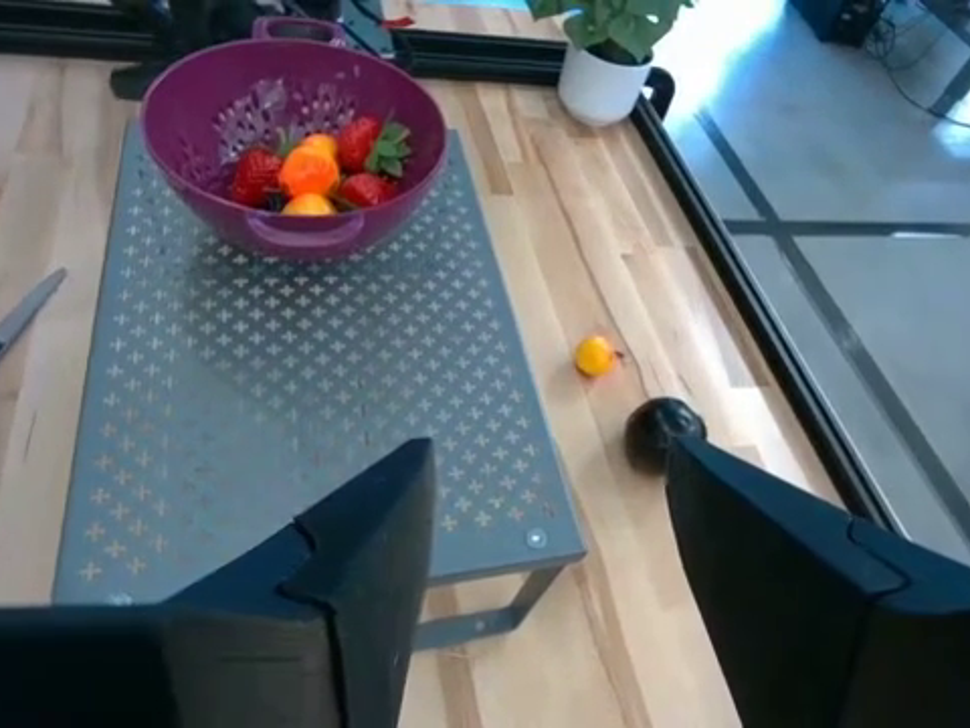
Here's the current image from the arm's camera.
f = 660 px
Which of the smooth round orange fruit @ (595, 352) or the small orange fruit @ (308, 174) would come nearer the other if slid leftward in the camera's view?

The smooth round orange fruit.

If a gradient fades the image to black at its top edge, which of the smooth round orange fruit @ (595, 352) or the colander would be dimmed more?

The colander.

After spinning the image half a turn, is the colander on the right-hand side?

Yes.

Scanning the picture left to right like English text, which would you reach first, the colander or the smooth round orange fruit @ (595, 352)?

The colander.

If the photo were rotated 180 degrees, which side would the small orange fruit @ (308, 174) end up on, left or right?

Right.

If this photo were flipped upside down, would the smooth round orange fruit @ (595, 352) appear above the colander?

Yes.

